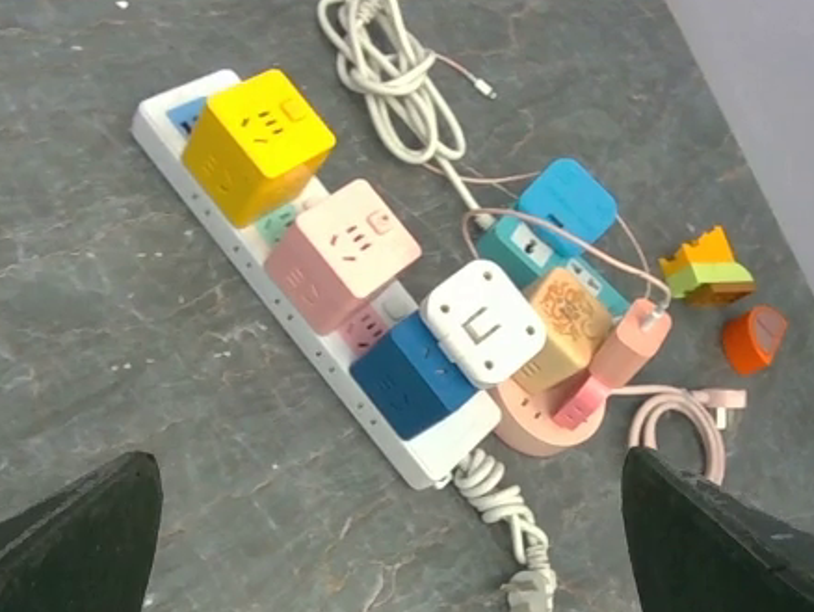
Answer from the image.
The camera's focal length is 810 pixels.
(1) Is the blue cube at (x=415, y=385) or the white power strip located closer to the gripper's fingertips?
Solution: blue cube
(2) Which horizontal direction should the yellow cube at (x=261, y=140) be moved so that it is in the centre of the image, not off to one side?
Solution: right
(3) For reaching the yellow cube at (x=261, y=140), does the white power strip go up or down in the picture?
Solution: up
